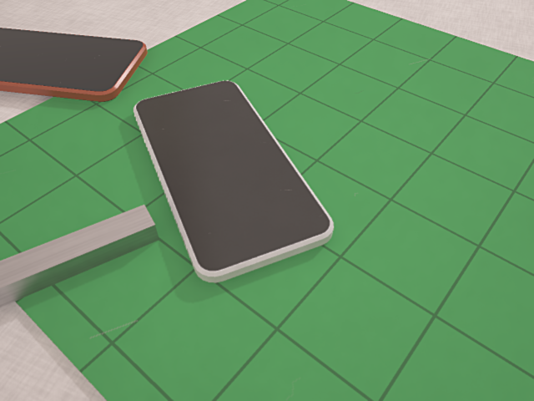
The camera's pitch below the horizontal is 47 deg.
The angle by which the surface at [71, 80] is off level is 0 deg.
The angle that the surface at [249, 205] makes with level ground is 0 deg.
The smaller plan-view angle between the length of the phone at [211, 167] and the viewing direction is 24 deg.
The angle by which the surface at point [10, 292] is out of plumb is 0 deg.
